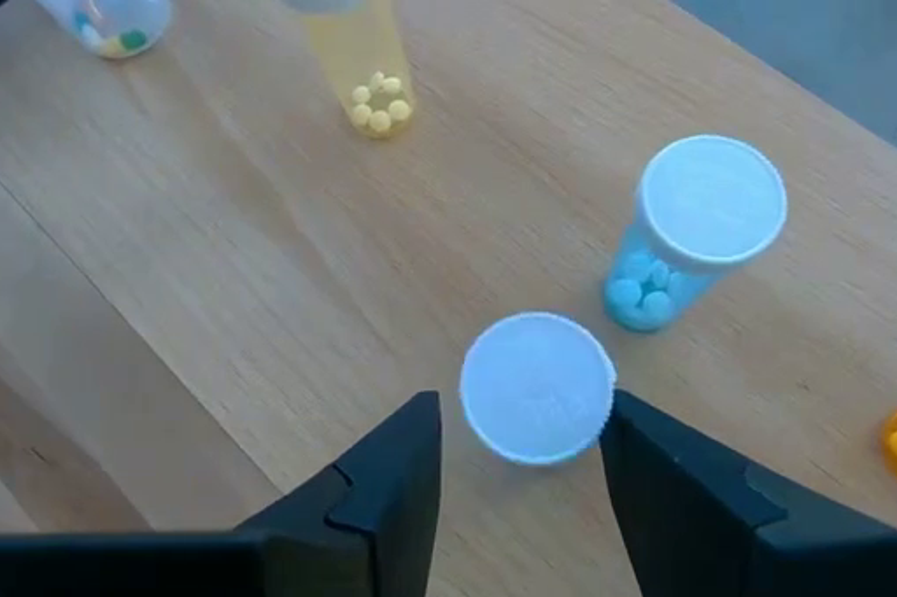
<question>Okay, the pale yellow bottle near (353,32) versus the white cap near (536,373): which one's closer to the camera?</question>
<answer>white cap</answer>
<question>The white cap near (536,373) less wide than 0.01 meters?</question>
<answer>No.</answer>
